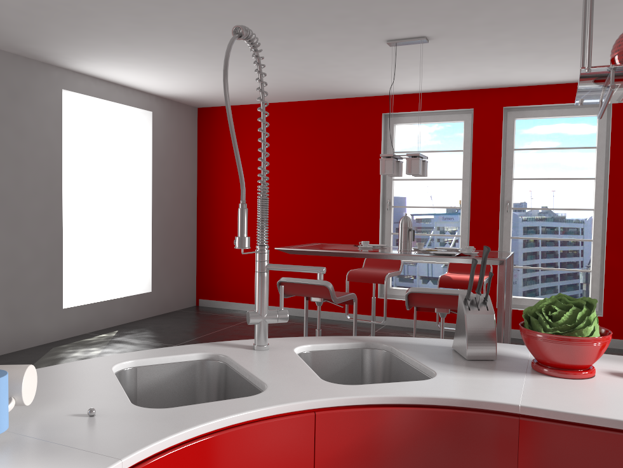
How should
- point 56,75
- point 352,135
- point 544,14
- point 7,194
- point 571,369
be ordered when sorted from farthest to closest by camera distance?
point 352,135, point 56,75, point 7,194, point 544,14, point 571,369

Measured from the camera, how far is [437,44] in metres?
4.40

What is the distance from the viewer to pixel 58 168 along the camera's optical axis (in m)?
5.35

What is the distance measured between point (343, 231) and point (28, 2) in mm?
3970

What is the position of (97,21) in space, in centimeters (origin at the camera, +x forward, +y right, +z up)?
(400, -152, 150)

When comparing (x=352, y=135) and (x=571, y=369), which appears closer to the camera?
(x=571, y=369)

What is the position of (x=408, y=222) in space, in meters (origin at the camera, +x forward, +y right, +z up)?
(4.29, 0.74, 0.09)

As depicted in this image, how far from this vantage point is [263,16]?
3831mm

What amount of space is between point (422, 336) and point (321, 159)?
2355mm

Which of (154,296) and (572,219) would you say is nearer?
(572,219)

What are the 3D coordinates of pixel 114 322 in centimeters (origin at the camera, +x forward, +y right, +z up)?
(609, -213, -95)

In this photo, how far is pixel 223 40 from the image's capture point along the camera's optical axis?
4.38 m

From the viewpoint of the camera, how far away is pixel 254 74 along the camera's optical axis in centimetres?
549

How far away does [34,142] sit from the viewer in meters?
5.09

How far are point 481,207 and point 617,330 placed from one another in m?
1.77

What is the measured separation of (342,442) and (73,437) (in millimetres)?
572

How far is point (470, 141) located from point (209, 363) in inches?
201

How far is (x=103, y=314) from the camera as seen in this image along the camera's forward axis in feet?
19.5

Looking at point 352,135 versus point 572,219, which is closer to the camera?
point 572,219

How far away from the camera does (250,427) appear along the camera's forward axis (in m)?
1.18

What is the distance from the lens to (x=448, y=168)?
20.4 ft

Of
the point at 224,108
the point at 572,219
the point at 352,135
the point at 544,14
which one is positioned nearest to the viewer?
the point at 544,14

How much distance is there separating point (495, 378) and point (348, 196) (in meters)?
5.19
